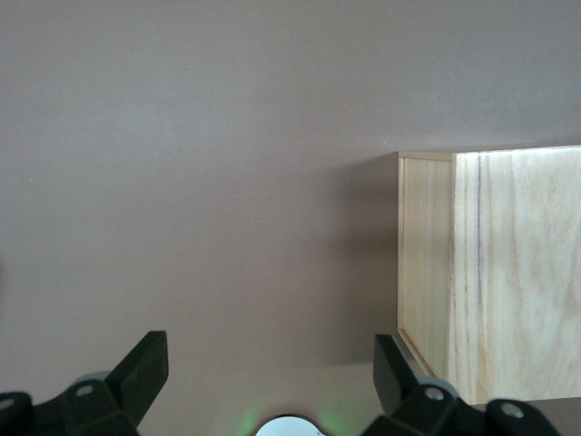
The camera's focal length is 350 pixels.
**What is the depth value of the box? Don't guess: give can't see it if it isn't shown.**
17.3 inches

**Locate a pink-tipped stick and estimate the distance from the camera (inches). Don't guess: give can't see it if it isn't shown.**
can't see it

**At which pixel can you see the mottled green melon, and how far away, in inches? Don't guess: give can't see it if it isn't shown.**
can't see it

